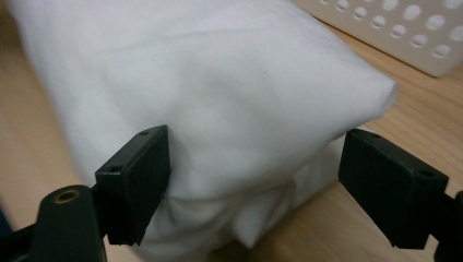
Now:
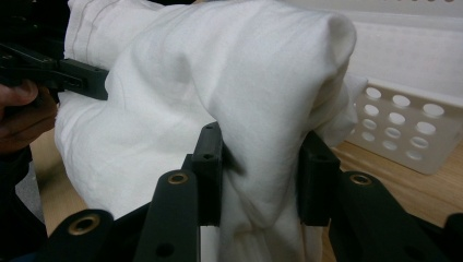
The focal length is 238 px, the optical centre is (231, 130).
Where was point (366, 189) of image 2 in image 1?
on the gripper
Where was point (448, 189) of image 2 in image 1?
[452, 90]
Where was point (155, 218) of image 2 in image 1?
on the gripper
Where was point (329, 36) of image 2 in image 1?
moved
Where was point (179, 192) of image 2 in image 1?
on the gripper
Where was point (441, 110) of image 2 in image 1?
out of view
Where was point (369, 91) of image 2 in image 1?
out of view
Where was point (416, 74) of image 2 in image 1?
out of view
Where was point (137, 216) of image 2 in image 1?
on the gripper
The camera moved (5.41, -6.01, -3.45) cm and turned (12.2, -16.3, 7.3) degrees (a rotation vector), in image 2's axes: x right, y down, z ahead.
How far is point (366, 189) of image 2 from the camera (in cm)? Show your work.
Same point in image 1: it moves with the camera, so can't triangulate
Depth: about 6.4 cm
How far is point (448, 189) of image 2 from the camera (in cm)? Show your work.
Same point in image 1: (452, 90)
Lens distortion: small
With the camera's turn undone = (452, 90) rotated by (-12.2, 16.3, -7.3) degrees = (609, 92)
Parallax in x = 609 - 448 = 161 px
Pixels from centre = 609 - 231 = 378 px
Depth = (focal length * move right - pixels from centre * move ahead) / parallax = (238 * 5.41 - 378 * (-3.45)) / 161 = (1287.58 - (-1304.1)) / 161 = 2591.68 / 161 = 16.1 cm
